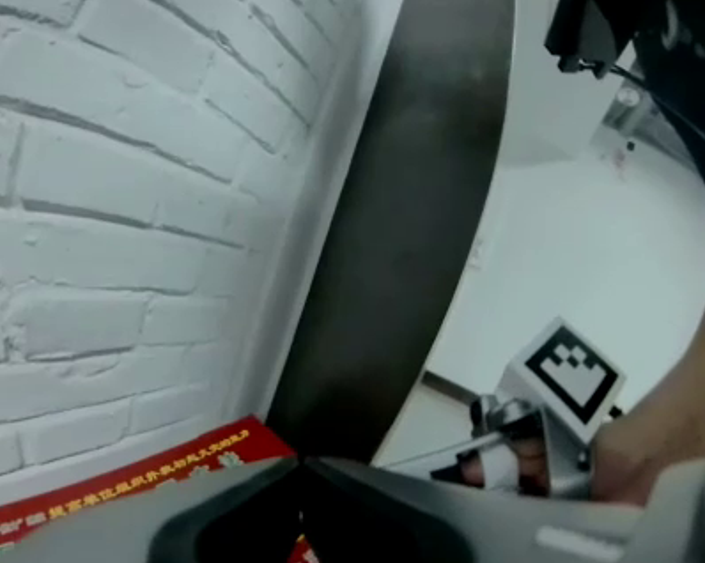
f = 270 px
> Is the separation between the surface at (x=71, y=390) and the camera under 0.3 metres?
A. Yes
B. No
A
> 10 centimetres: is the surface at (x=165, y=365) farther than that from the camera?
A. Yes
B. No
A
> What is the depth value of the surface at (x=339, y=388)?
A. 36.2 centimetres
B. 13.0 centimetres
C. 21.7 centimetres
A
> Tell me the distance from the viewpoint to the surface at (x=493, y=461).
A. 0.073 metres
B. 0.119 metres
B
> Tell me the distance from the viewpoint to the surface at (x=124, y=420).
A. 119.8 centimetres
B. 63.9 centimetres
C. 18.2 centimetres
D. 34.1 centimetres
C
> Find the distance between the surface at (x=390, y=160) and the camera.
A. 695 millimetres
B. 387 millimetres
B
